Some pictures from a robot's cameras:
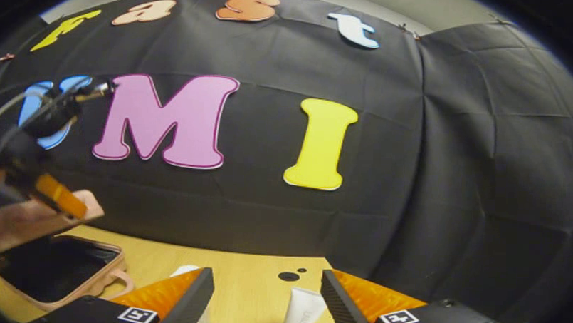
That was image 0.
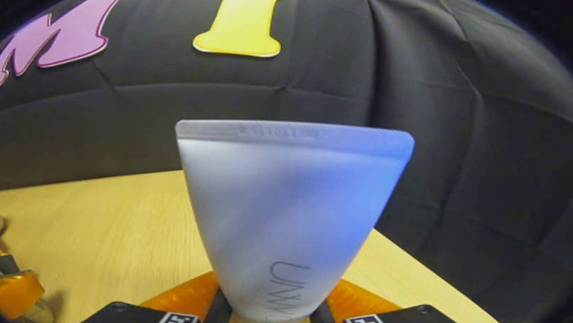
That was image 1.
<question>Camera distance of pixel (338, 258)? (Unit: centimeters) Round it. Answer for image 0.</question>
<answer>61 centimetres</answer>
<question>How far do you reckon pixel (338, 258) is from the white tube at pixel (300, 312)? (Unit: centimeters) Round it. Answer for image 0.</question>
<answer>44 centimetres</answer>
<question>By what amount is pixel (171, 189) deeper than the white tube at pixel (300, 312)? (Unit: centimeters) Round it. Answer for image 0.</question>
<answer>27 centimetres</answer>
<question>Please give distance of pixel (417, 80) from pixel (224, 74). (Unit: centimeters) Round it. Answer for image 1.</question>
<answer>50 centimetres</answer>
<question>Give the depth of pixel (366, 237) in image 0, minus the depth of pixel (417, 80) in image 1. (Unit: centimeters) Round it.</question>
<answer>15 centimetres</answer>
